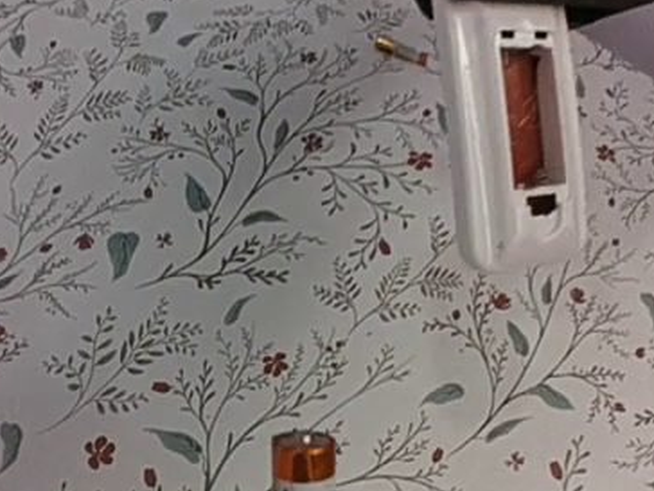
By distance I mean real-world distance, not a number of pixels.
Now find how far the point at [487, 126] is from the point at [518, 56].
2.9 cm.
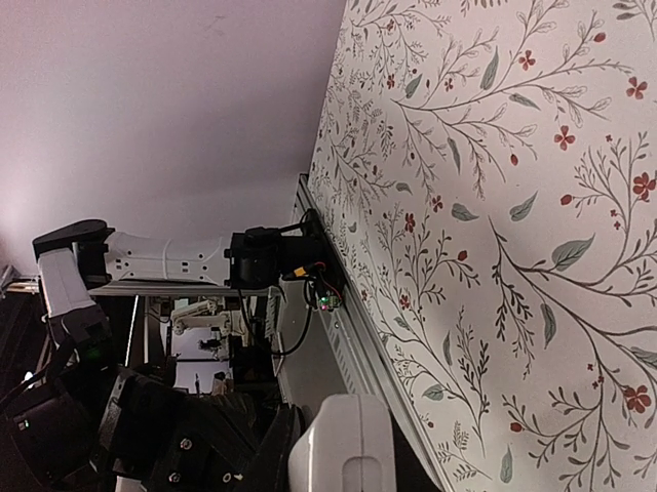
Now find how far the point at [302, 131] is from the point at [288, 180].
11.0 cm.
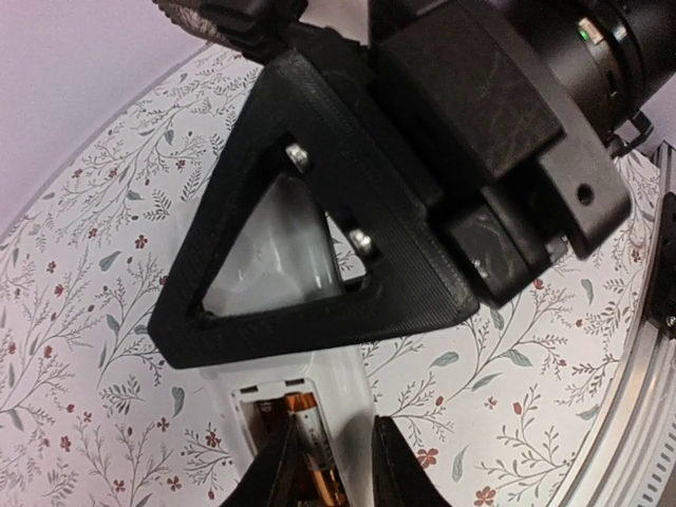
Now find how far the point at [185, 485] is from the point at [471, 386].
25.9 cm.
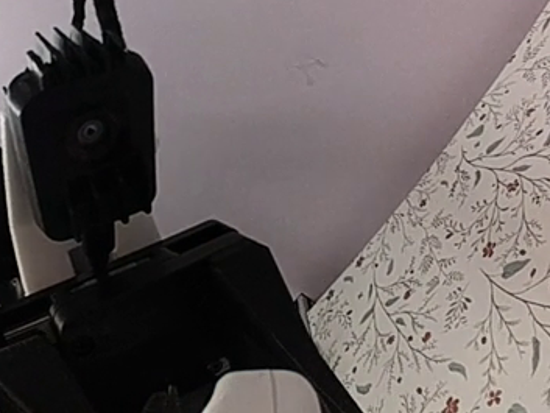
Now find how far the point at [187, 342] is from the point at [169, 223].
61.6 cm.
